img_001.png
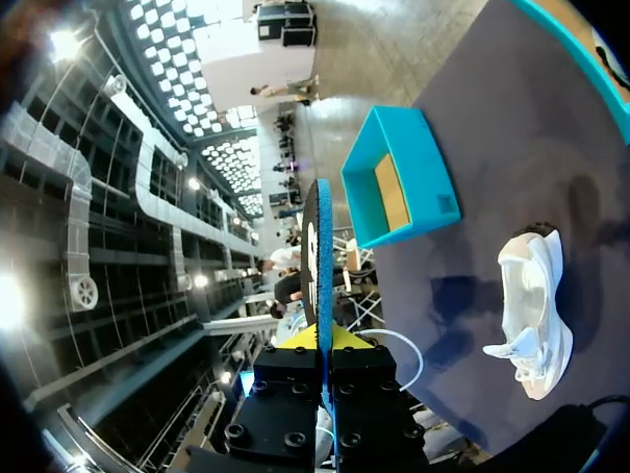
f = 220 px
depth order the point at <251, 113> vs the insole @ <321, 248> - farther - the point at <251, 113>
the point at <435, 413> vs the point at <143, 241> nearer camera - the point at <435, 413>
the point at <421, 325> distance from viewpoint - 0.6 meters
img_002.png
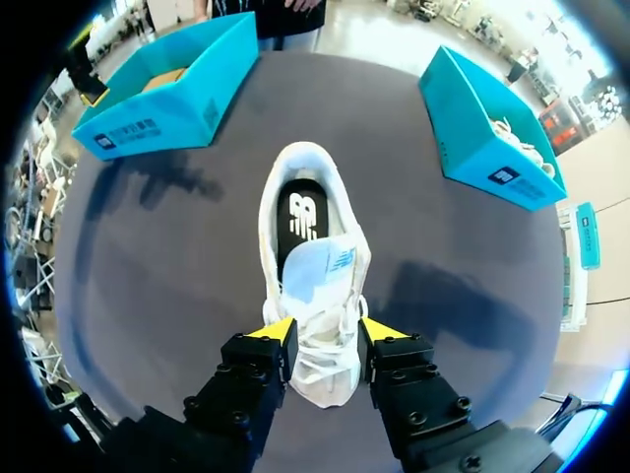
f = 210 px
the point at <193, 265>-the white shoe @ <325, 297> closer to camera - the white shoe @ <325, 297>
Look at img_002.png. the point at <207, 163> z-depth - 0.3 meters
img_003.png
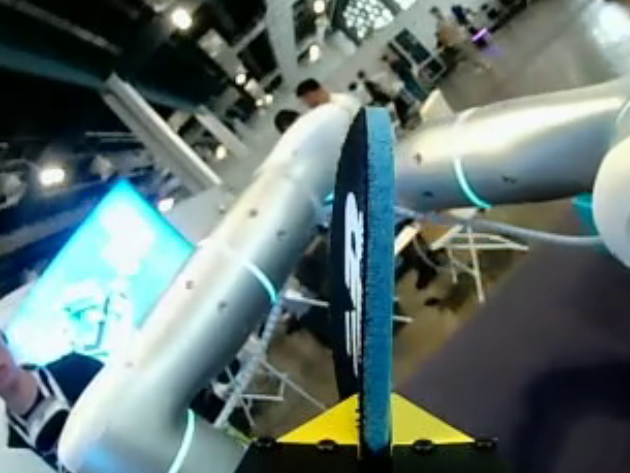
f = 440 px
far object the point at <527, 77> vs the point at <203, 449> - the point at <527, 77>
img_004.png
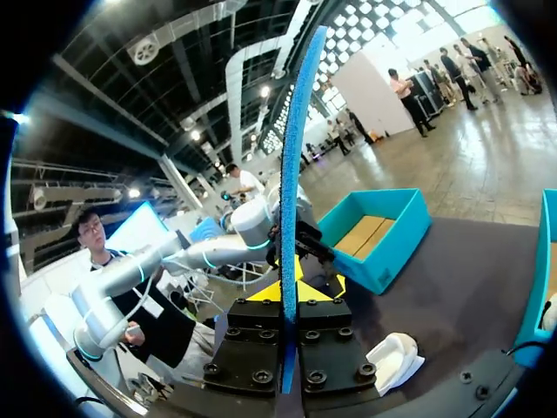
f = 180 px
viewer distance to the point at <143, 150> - 3.9 meters
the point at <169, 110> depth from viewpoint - 3.9 meters
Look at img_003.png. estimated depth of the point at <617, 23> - 3.6 meters
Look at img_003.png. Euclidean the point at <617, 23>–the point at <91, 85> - 7.1 meters
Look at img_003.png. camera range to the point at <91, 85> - 5.7 meters
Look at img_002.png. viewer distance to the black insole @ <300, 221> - 0.2 meters
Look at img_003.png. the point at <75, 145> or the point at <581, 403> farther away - the point at <75, 145>
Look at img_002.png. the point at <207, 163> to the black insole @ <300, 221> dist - 0.2 meters
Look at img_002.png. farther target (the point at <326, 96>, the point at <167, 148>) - the point at <326, 96>
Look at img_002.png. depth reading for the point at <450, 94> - 0.3 meters
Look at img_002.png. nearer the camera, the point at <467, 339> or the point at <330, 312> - the point at <330, 312>
